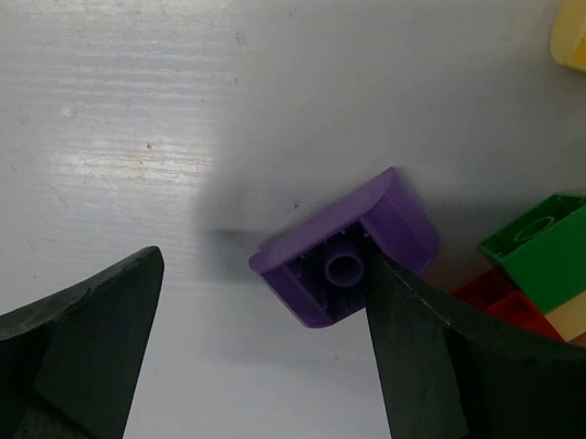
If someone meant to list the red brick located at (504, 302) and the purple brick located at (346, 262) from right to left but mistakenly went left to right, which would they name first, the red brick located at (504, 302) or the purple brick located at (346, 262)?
The purple brick
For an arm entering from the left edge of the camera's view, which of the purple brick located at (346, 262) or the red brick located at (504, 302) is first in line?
The purple brick
